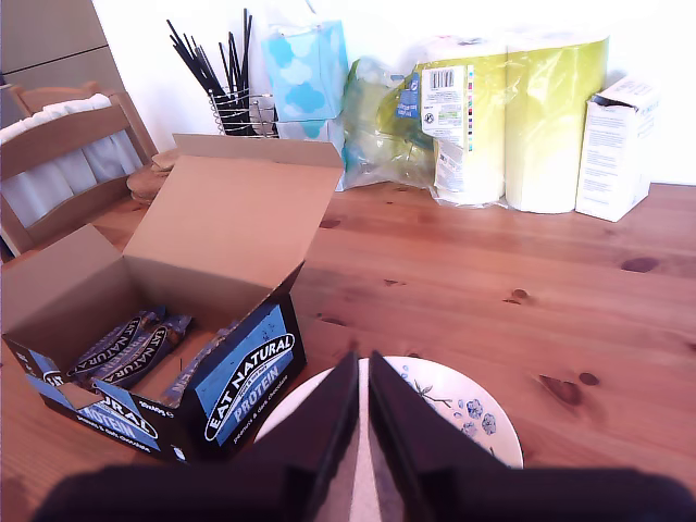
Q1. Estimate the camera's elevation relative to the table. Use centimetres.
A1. 33.6 cm

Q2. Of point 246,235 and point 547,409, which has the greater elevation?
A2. point 246,235

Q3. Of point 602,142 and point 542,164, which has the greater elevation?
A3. point 602,142

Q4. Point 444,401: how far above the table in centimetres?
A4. 2.0 cm

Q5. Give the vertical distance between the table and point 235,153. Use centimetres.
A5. 15.5 cm

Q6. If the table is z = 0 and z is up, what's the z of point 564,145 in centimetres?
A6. 9.3 cm

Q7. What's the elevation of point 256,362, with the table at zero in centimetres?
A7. 5.9 cm

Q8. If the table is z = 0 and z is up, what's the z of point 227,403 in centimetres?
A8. 5.4 cm

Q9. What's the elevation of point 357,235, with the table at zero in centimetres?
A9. 0.0 cm

